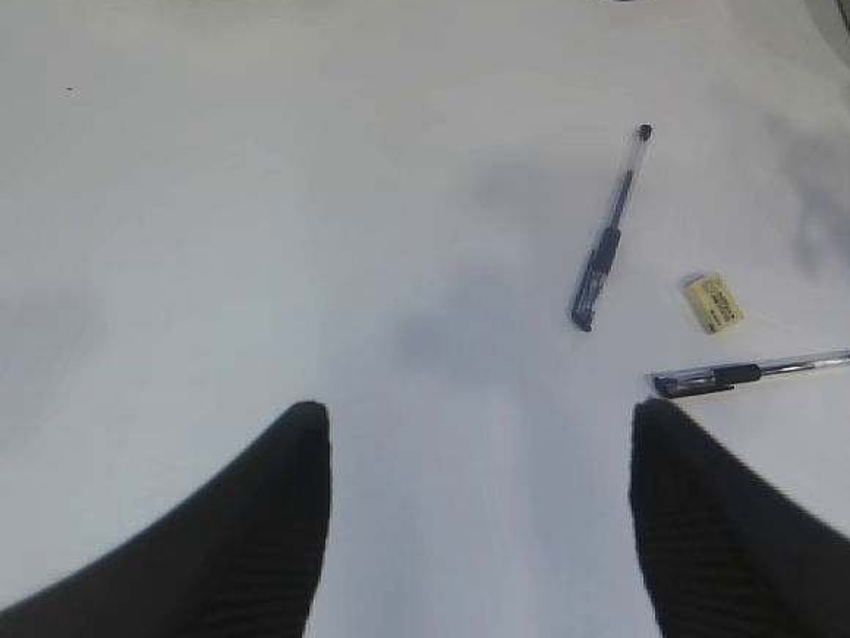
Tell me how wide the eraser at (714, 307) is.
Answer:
2.5 cm
